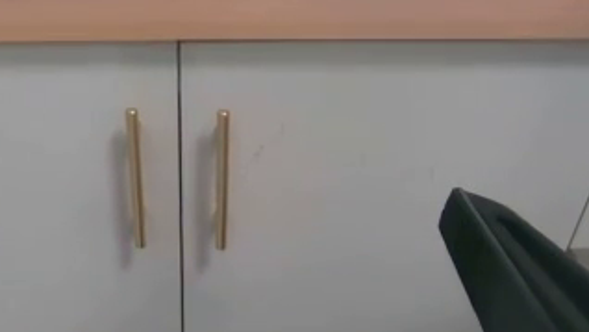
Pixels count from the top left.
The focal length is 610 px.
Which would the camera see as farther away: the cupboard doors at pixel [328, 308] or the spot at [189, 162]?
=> The cupboard doors at pixel [328, 308] is the farther one.
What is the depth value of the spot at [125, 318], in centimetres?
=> Roughly 63.7 centimeters.
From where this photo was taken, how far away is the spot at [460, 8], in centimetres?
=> It's about 55.4 centimeters away.
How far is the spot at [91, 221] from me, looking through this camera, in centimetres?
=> Maybe 57.2 centimeters.
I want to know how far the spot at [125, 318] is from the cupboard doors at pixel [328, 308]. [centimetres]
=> My estimate is 22.4 centimeters.
